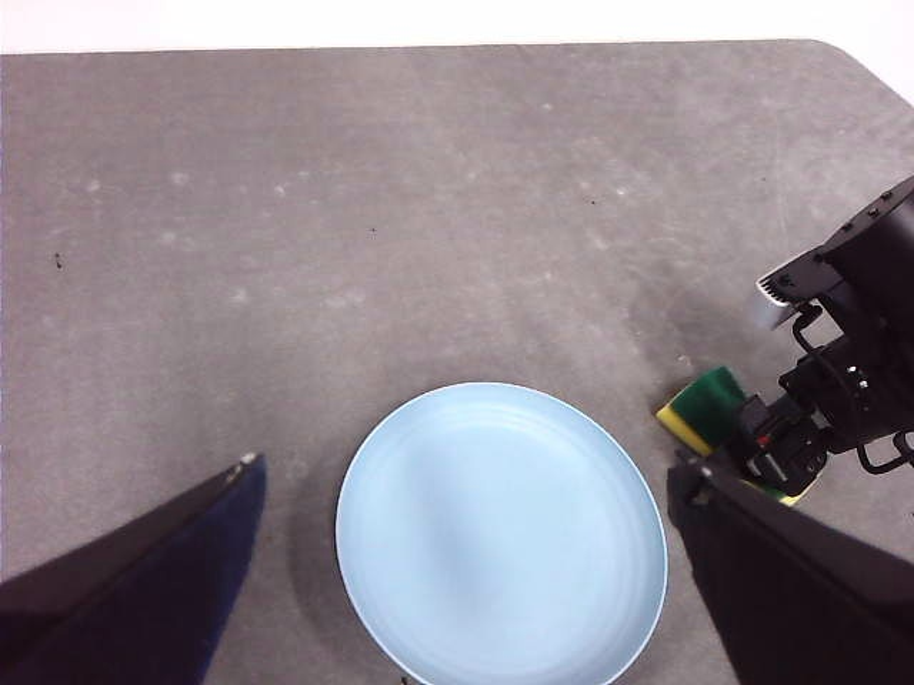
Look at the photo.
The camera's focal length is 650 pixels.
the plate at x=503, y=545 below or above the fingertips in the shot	below
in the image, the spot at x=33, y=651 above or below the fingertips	below
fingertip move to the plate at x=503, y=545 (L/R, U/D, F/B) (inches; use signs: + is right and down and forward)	0.9, 7.4, 8.7
